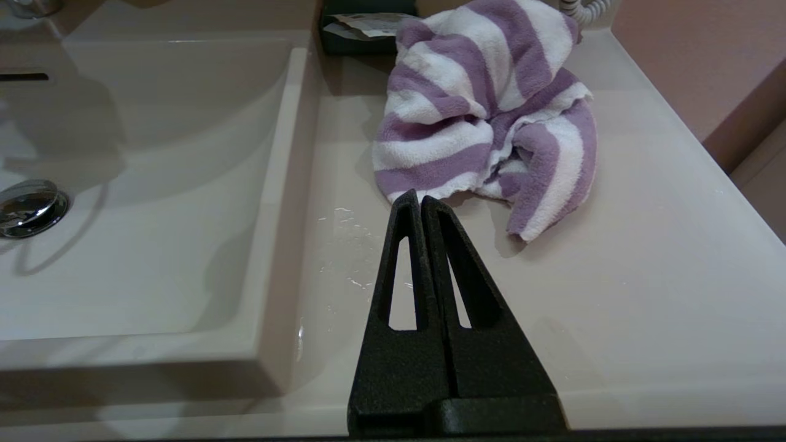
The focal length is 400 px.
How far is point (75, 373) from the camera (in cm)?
19.9
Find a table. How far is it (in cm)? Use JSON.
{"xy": [645, 258], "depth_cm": 28.0}
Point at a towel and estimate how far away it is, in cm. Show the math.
Position in the image: (484, 116)
Opposite edges: (386, 90), (596, 134)
Size in pixels = sqrt((596 - 386)^2 + (134 - 90)^2) = 215 px
Physical size ≈ 16.7 cm
Depth = focal length * physical size / size in pixels = 400 * 16.7 / 215 = 31.1 cm
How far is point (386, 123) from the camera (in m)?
0.30
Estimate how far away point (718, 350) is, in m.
0.24
